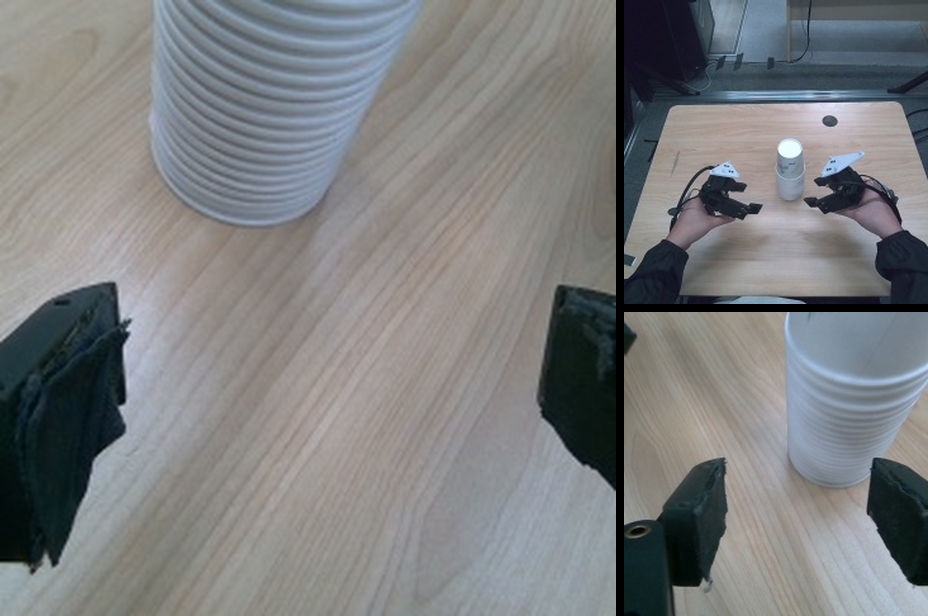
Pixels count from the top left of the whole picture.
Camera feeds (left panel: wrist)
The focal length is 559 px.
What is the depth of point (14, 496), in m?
0.072
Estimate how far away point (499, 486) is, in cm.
18.6
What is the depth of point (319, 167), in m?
0.189
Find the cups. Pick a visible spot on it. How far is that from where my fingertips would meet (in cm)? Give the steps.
Where the fingertips would meet: at (324, 345), depth ≈ 11.4 cm
Cups: at (267, 116), depth ≈ 15.7 cm
Forward = object depth − fingertip depth = 15.7 − 11.4 = 4.3 cm
Right of the fingertips ≈ -1.2 cm
Down from the fingertips ≈ -6.2 cm
Total distance = √(forward² + right² + down²) = √(4.3² + (-1.2)² + (-6.2)²) = 7.6 cm
